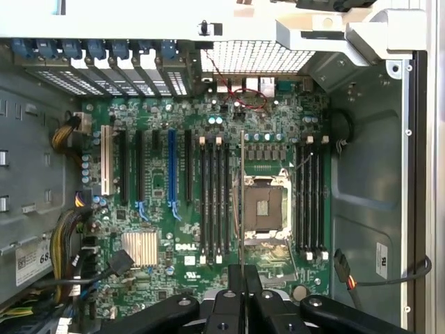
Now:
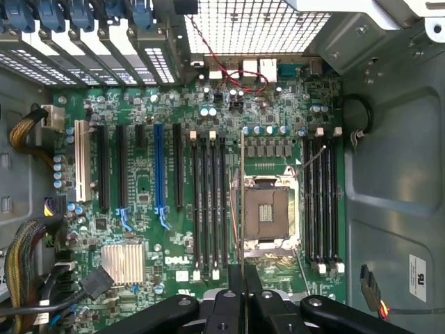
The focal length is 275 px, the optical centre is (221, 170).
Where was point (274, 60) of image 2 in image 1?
[272, 78]
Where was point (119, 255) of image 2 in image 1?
[136, 241]
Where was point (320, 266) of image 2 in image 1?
[307, 254]
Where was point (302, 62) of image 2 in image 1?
[297, 79]
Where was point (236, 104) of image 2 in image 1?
[239, 114]
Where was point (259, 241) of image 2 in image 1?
[256, 232]
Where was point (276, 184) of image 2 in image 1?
[272, 184]
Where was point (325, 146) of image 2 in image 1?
[312, 153]
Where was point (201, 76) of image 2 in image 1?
[209, 90]
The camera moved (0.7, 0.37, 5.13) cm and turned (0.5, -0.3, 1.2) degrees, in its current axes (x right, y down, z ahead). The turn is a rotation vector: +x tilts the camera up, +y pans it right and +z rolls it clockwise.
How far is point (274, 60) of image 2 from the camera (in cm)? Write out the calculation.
Match in image 1: (272, 78)
Lens distortion: small
With the camera's turn undone = (272, 78) rotated by (-0.5, 0.3, -1.2) degrees = (271, 80)
Shift in y = 80 - 60 = 20 px
Pixels from centre = 80 - 170 = -90 px
Depth = (focal length * move down - pixels from centre * move ahead) / shift = (275 * 0.37 - (-90) * 5.13) / 20 = (101.75 - (-461.7)) / 20 = 563.45 / 20 = 28.2 cm
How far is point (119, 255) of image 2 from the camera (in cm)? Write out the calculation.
Match in image 1: (136, 241)
Lens distortion: small
With the camera's turn undone = (136, 241) rotated by (-0.5, 0.3, -1.2) degrees = (139, 245)
Shift in x = 139 - 119 = 20 px
Pixels from centre = 139 - 221 = -82 px
Depth = (focal length * move right - pixels from centre * move ahead) / shift = (275 * 0.7 - (-82) * 5.13) / 20 = (192.5 - (-420.66)) / 20 = 613.16 / 20 = 30.7 cm
